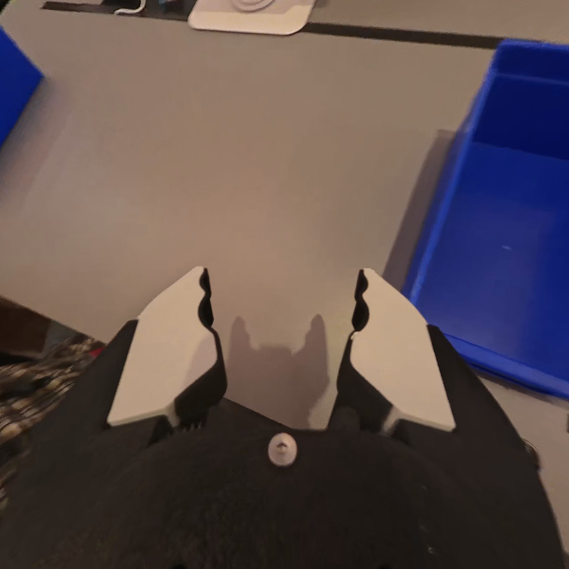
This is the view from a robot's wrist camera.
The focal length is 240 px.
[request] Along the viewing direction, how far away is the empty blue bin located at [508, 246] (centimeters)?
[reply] Approximately 28.1 centimeters
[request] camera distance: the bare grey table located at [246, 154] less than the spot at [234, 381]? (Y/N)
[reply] N
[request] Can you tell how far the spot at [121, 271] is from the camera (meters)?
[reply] Approximately 0.350 meters
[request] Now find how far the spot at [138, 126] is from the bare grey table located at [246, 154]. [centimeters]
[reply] Approximately 21.1 centimeters
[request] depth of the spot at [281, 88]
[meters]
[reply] Approximately 0.385 meters
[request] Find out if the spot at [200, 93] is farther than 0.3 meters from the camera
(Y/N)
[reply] Y
